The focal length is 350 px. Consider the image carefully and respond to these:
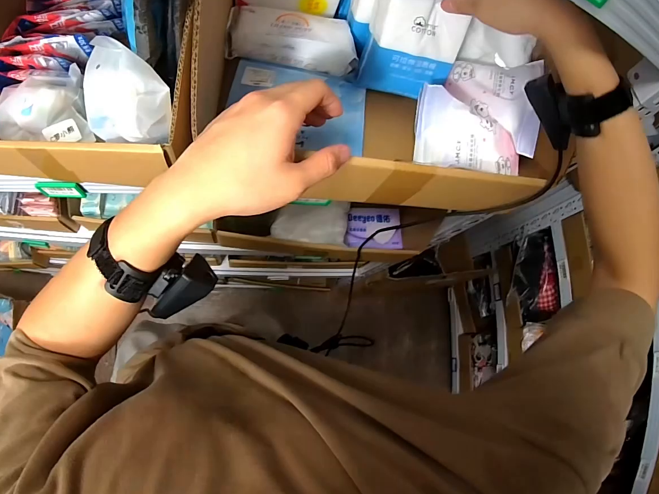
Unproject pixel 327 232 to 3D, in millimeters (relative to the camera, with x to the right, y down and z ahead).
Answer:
(-4, -28, 664)

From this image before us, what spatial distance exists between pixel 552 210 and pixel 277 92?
1.169 m

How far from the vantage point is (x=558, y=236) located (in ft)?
3.364

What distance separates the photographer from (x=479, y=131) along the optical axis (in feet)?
1.150

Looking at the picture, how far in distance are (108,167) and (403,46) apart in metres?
0.353

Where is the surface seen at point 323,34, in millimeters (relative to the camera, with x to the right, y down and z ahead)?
(-1, -262, 376)

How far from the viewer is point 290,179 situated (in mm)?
237

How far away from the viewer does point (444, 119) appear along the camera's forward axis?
350mm

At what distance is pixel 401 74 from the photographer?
38.8cm

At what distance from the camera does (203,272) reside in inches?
10.78

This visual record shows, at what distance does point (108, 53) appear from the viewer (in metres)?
0.232

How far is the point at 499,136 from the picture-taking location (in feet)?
1.191

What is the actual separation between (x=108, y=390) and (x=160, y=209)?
0.173 m

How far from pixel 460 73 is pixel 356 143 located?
6.81 inches

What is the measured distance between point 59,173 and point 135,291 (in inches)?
7.80

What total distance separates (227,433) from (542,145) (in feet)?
1.515

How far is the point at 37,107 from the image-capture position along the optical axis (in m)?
0.251

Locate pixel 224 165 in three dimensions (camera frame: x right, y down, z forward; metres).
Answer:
(-0.068, -0.053, 0.217)
